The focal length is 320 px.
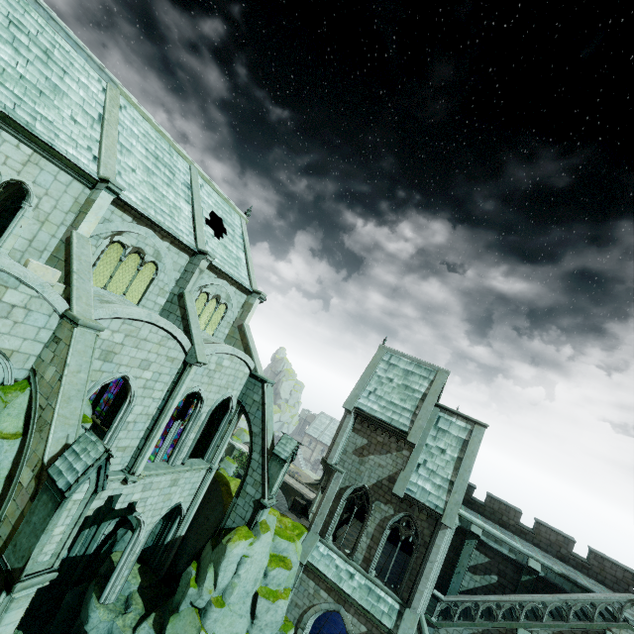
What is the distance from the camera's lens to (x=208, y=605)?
616 inches

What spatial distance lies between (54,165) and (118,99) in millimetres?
7041

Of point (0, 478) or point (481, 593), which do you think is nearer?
point (0, 478)

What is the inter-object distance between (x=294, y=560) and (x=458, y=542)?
10.8 m

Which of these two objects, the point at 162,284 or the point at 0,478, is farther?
the point at 162,284

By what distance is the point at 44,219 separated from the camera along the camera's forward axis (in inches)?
483

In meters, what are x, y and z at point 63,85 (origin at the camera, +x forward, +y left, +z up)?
(13.47, 10.75, 9.83)

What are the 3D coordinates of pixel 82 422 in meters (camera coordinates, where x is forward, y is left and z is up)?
(11.83, 8.74, -3.94)

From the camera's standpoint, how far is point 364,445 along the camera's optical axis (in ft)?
72.5

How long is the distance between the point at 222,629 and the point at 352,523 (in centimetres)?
1462

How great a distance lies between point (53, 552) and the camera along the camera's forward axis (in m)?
8.30

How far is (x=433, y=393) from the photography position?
22344 millimetres

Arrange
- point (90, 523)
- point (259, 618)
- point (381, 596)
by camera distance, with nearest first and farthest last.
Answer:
point (259, 618) < point (381, 596) < point (90, 523)

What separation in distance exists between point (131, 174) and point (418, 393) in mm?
21804

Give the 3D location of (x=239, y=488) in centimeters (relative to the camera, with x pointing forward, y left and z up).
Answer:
(1877, 460, -1017)

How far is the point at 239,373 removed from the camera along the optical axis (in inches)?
792

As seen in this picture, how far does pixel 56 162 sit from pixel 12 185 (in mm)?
7795

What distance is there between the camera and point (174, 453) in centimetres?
1764

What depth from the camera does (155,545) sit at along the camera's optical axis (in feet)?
64.6

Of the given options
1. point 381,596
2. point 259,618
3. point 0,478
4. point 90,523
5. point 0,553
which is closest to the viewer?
point 0,553

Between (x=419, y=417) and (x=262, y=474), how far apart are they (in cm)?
1077

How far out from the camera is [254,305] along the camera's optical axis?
23.0 meters

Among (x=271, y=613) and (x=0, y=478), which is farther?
(x=271, y=613)
